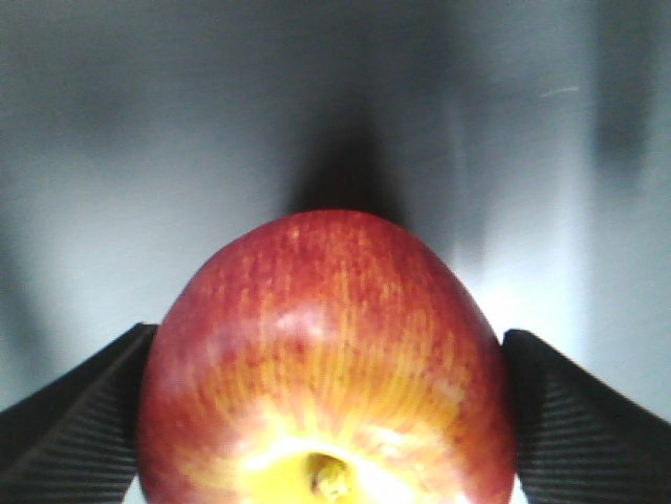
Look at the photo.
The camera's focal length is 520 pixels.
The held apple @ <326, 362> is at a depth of eighty-three millimetres.
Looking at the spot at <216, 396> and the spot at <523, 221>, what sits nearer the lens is the spot at <216, 396>.
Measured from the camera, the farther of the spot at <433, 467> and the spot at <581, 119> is the spot at <581, 119>.
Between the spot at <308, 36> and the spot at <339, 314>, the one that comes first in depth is the spot at <339, 314>.
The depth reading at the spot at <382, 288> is ninety-one millimetres.
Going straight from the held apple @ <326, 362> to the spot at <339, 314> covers eight millimetres.
